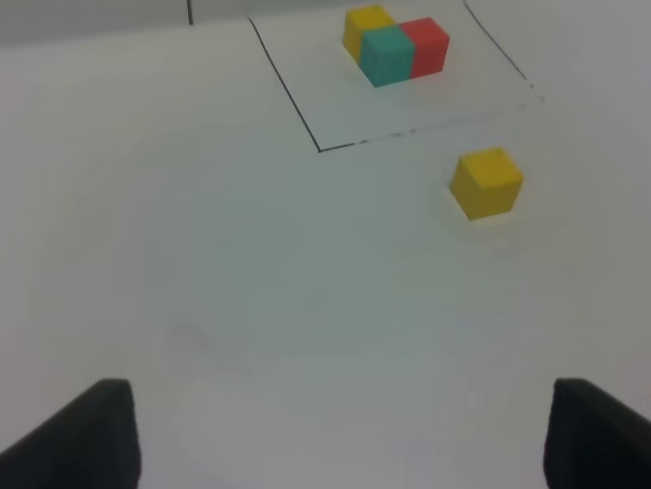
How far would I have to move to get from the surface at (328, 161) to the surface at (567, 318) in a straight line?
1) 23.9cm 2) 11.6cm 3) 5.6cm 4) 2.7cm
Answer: 1
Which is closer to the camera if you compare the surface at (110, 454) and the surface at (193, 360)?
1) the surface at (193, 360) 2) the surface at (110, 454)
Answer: 2
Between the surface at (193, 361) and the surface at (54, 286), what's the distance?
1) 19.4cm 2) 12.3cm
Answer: 2
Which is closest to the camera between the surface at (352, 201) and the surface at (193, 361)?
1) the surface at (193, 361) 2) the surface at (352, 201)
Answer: 1
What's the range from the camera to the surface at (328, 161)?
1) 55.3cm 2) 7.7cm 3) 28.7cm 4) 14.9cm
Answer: 1
